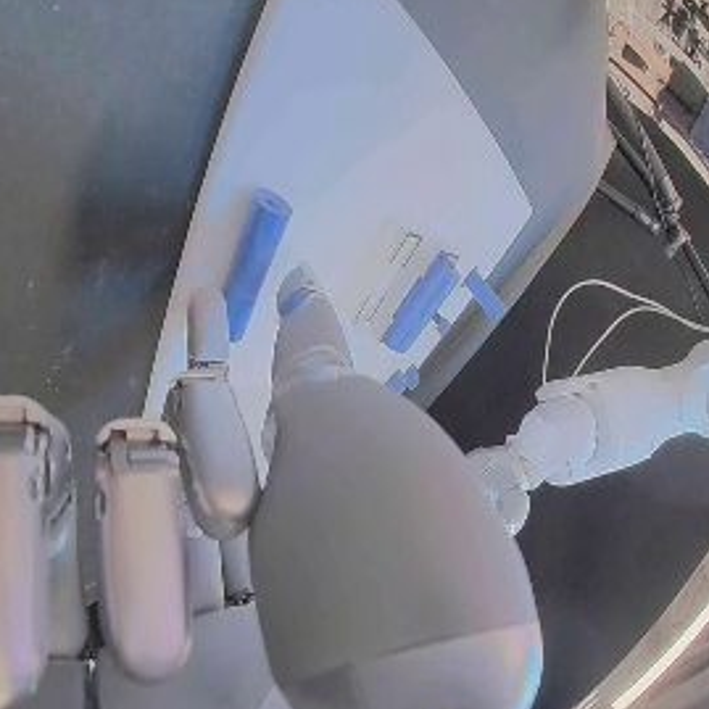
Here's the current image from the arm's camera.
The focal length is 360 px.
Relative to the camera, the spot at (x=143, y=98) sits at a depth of 3 in.
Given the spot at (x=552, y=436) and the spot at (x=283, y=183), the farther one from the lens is the spot at (x=552, y=436).
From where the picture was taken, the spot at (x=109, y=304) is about 4 in away.
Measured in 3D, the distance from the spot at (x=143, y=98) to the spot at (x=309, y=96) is 2 in.
